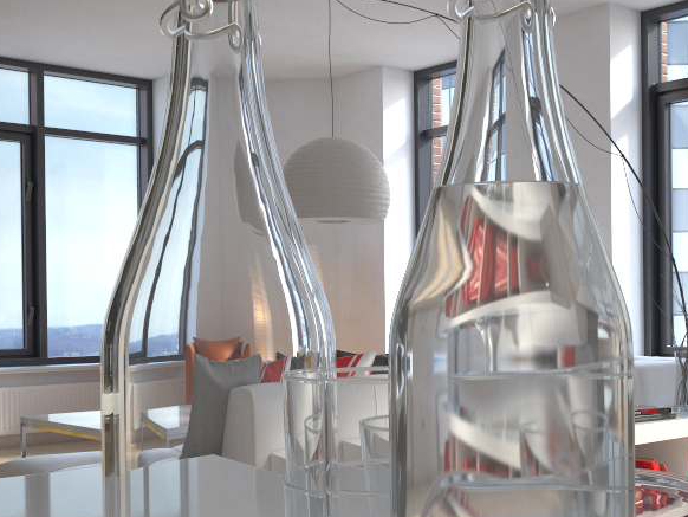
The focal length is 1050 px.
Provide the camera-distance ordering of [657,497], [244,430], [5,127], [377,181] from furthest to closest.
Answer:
[5,127], [377,181], [657,497], [244,430]

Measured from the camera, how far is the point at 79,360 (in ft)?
28.6

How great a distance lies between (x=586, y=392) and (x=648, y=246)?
698cm

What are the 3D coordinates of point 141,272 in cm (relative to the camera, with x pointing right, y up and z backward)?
(-5, 0, -28)

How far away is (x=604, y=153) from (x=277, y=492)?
6.83 m

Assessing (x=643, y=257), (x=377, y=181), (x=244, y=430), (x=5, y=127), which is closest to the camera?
(x=244, y=430)

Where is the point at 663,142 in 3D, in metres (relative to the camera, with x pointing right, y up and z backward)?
(2.15, 0.78, -6.96)

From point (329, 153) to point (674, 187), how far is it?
111 inches

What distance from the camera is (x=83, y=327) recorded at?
8890 mm

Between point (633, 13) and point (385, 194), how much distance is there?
8.88 feet

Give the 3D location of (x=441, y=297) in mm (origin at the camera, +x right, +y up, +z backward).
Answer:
(24, -10, -255)

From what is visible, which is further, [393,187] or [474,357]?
[393,187]

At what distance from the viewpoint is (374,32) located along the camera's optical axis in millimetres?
7651

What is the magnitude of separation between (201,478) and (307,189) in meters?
4.98

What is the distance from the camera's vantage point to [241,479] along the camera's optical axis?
0.88ft

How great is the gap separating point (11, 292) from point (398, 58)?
3582mm

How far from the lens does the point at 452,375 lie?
25cm

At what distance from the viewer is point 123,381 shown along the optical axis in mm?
276

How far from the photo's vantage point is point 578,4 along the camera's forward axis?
6896 millimetres

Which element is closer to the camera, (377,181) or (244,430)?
(244,430)

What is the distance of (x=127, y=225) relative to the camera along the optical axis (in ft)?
30.1

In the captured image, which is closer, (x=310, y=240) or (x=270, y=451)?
(x=270, y=451)

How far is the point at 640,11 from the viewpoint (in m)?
7.04
